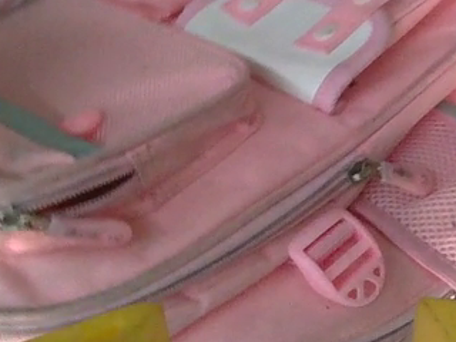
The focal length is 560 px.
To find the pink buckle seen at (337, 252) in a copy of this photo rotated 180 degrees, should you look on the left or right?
Left
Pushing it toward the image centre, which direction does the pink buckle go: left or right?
Left
